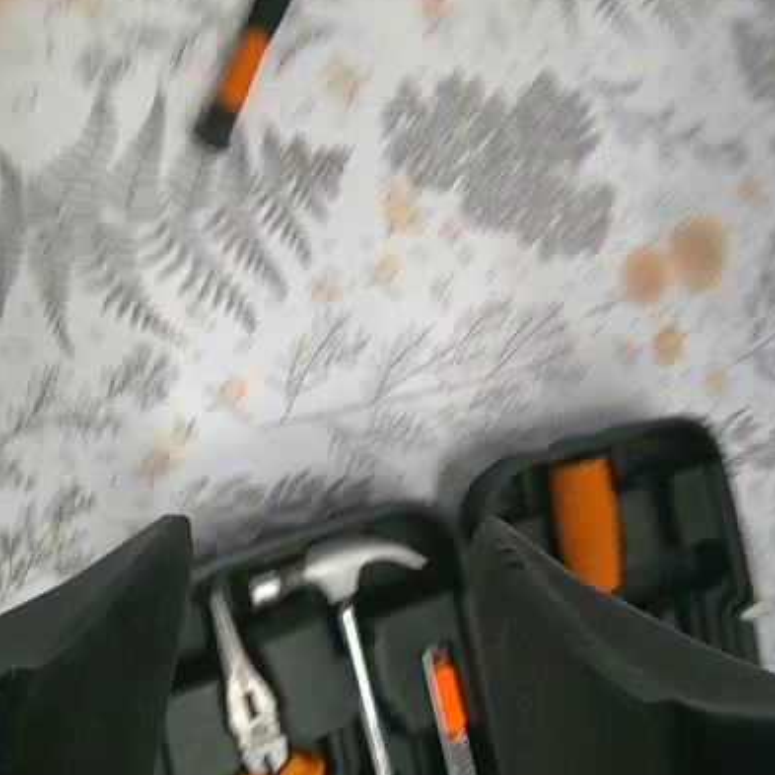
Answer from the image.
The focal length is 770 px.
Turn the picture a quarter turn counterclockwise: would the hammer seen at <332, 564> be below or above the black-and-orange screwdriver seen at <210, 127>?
Above.
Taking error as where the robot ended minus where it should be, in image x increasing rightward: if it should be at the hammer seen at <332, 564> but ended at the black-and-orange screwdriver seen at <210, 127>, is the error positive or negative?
Negative.
